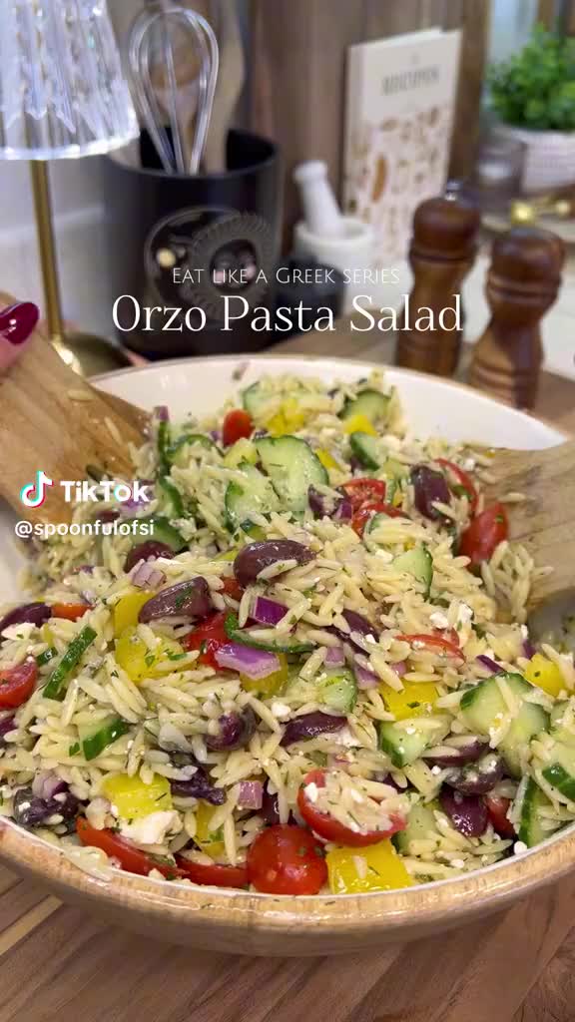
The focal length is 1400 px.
Looking at this picture, how long is the recipe book? Round it. About 0.22 m.
Report the longest visible dimension of the wooden pepper grinder at (437, 284). Round it. Around 0.13 m long.
